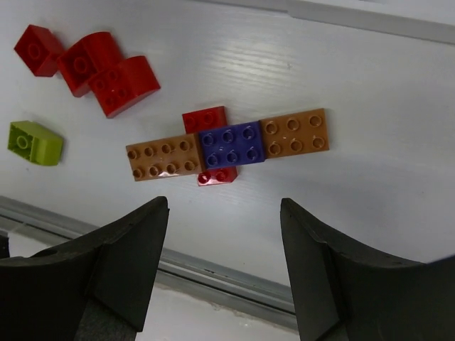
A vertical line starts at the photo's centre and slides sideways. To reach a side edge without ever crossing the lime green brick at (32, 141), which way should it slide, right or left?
right
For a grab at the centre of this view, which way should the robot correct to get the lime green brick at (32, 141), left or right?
left
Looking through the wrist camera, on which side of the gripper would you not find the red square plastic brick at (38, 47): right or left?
right
